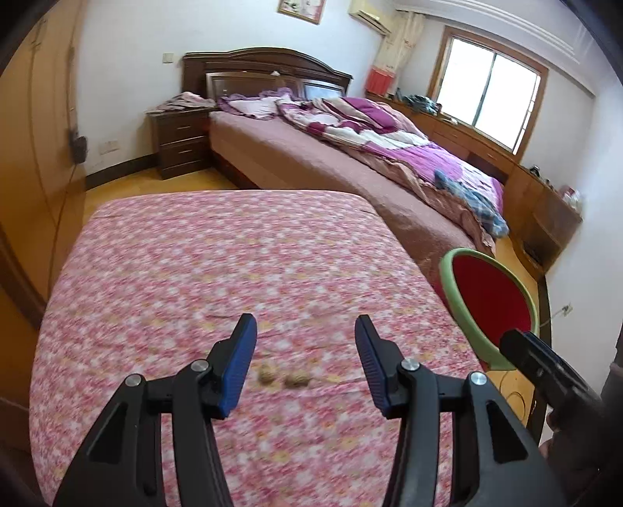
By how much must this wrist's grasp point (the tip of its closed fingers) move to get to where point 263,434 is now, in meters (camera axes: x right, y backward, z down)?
(-0.038, -0.031, 0.117)

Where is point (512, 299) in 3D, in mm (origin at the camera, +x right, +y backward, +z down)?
(433, -365, 88)

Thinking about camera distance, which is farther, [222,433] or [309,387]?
[309,387]

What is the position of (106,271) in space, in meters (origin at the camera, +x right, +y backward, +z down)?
(-0.277, -0.241, 0.019)

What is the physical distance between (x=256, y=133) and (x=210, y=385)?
1.39 metres

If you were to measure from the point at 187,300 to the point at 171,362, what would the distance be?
7.7cm

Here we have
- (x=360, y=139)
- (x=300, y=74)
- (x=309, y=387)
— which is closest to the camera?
(x=309, y=387)

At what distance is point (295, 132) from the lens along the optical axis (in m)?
1.32

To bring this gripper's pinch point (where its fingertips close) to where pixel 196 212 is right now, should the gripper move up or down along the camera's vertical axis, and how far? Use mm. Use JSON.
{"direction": "up", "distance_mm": 111}

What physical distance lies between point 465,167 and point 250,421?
2127 mm

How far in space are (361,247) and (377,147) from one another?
85.1 cm

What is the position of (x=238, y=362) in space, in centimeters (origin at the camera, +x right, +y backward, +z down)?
(-2.8, -8.4, 4.1)

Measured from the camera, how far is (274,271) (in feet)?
1.00

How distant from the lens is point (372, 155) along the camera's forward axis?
1.01m

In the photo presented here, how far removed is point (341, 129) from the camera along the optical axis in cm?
117.9

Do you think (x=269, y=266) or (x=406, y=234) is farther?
(x=406, y=234)

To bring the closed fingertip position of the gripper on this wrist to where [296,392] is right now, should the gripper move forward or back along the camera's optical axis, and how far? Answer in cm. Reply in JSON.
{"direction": "forward", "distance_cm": 6.7}

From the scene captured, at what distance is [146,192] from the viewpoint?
1.37 meters

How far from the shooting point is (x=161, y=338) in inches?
8.03

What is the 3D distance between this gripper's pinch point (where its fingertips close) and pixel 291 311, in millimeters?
139

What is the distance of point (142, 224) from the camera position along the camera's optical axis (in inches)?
12.70

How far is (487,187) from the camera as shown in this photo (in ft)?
4.16

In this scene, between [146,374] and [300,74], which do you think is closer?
[146,374]

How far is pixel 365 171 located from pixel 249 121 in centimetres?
91.0

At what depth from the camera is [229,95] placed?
160.5cm

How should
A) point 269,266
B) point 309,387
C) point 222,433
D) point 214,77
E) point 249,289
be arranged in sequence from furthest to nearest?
point 214,77 → point 269,266 → point 249,289 → point 309,387 → point 222,433

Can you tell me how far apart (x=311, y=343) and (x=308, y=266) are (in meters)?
0.12
